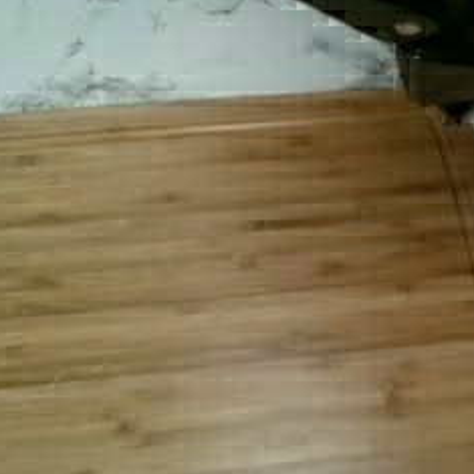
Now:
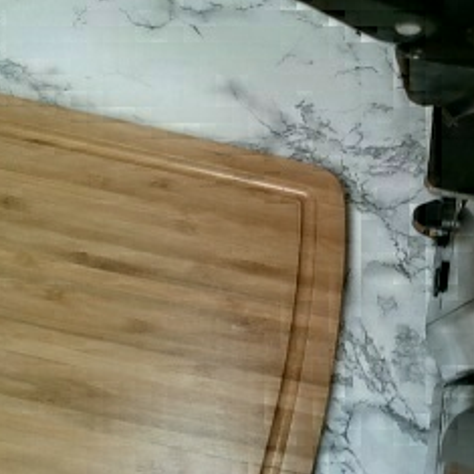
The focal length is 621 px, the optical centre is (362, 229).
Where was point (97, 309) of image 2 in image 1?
[289, 265]
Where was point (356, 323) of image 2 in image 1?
out of view
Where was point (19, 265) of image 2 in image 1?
[203, 248]
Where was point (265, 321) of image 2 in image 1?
[438, 231]
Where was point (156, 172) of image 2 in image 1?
[291, 132]
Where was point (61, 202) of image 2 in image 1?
[218, 183]
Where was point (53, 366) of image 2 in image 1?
[271, 325]
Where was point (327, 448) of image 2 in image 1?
out of view
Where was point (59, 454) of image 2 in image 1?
[308, 398]
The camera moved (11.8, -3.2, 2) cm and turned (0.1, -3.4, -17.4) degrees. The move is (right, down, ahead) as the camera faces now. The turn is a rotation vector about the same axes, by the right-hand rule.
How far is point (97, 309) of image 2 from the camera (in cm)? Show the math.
In image 1: (289, 265)
Lens distortion: small
With the camera's turn undone = (289, 265) rotated by (-0.1, 3.4, 17.4) degrees = (318, 248)
Disparity in x = 318 - 97 = 221 px
Pixels from centre = 318 - 362 = -44 px
Depth = (focal length * move right - pixels from centre * move ahead) / disparity = (621 * 11.8 - (-44) * 2) / 221 = (7327.8 - (-88)) / 221 = 7415.8 / 221 = 33.6 cm
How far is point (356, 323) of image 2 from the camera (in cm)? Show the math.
In image 1: out of view, so can't triangulate
Depth by eye ~ 36.5 cm
